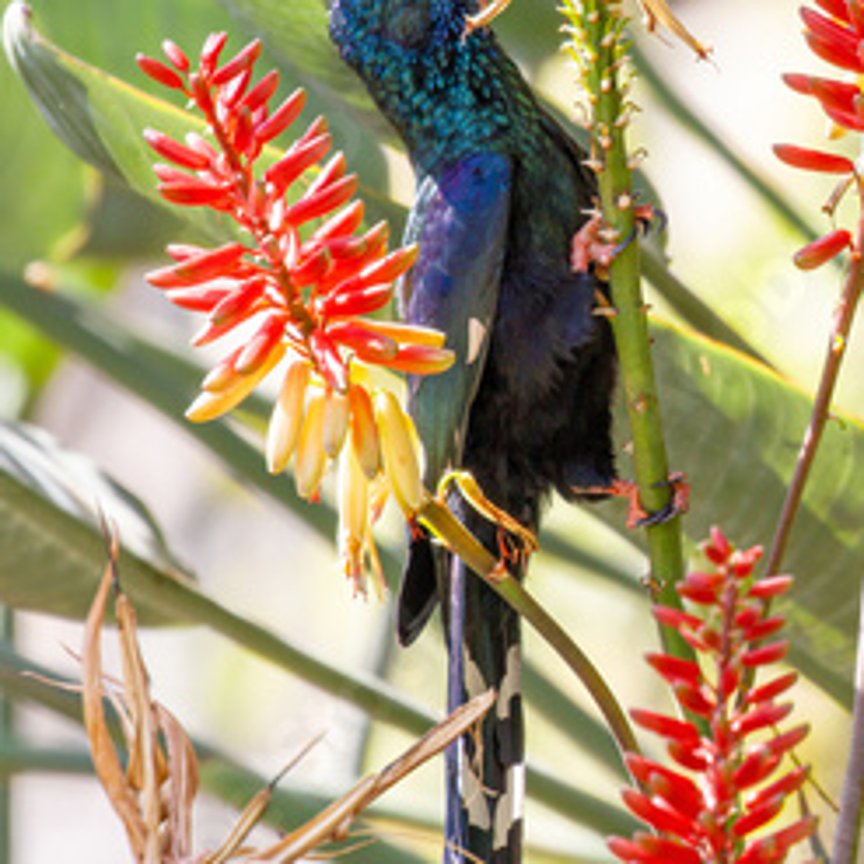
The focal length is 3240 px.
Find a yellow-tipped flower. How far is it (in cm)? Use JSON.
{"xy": [295, 295], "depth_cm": 95.2}
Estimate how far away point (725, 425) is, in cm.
137.9
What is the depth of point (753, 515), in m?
1.408
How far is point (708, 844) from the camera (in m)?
0.852
